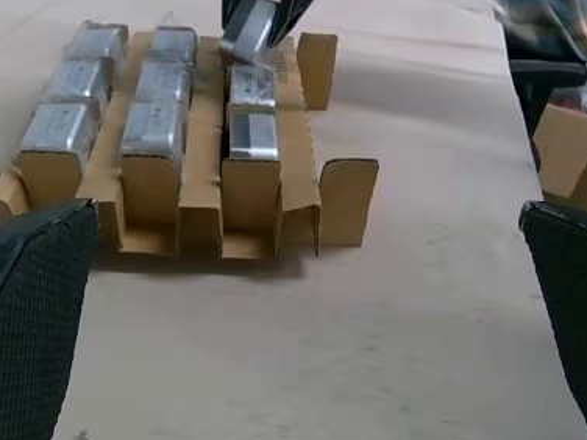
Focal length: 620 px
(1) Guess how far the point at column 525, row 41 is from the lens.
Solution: Estimated at 77.9 cm.
